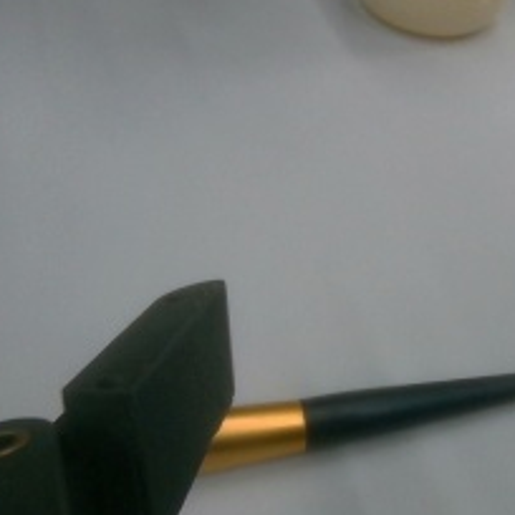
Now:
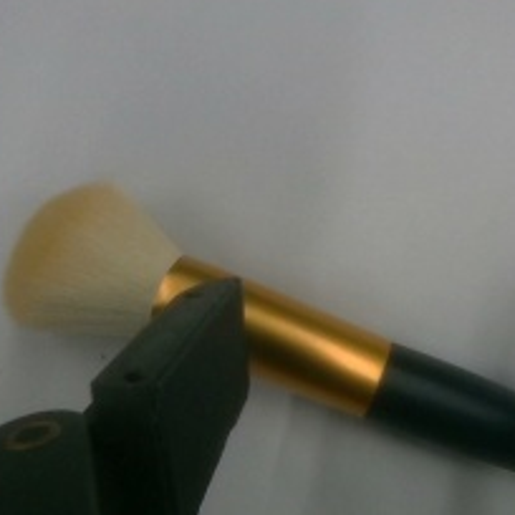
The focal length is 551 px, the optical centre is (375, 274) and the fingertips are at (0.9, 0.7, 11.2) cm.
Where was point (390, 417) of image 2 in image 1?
[335, 438]
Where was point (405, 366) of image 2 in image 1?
[332, 403]
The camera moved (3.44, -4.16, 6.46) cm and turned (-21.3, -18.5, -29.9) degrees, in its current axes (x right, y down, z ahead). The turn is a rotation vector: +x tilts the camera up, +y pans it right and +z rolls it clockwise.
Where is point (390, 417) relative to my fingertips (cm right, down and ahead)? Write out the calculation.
In image 1: (335, 438)
Lens distortion: small
Without the rotation = (335, 438) rotated by (21.3, 18.5, 29.9) degrees = (485, 242)
Shift in y = 242 - 417 = -175 px
Pixels from centre = 242 - 274 = -32 px
Depth = (focal length * move down - pixels from centre * move ahead) / shift = (551 * (-4.16) - (-32) * 6.46) / (-175) = (-2292.16 - (-206.72)) / (-175) = -2085.44 / (-175) = 11.9 cm
Right of the camera = (x - centre x) * depth / focal length = (390 - 375) * 11.9 / 551 = 0.3 cm
Down from the camera = (y - centre y) * depth / focal length = (417 - 274) * 11.9 / 551 = 3.1 cm
Offset = (right, down, depth) - fingertips = (0.3, 3.1, 11.9) - (0.9, 0.7, 11.2) = (-0.6, 2.4, 0.7) cm
Between the fingers? no
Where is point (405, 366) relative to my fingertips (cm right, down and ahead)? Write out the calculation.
In image 1: (332, 403)
Lens distortion: small
Without the rotation = (332, 403) rotated by (21.3, 18.5, 29.9) degrees = (500, 211)
Shift in y = 211 - 366 = -155 px
Pixels from centre = 211 - 274 = -63 px
Depth = (focal length * move down - pixels from centre * move ahead) / shift = (551 * (-4.16) - (-63) * 6.46) / (-155) = (-2292.16 - (-406.98)) / (-155) = -1885.18 / (-155) = 12.2 cm
Right of the camera = (x - centre x) * depth / focal length = (405 - 375) * 12.2 / 551 = 0.7 cm
Down from the camera = (y - centre y) * depth / focal length = (366 - 274) * 12.2 / 551 = 2.0 cm
Offset = (right, down, depth) - fingertips = (0.7, 2.0, 12.2) - (0.9, 0.7, 11.2) = (-0.2, 1.3, 1.0) cm
Between the fingers? maybe
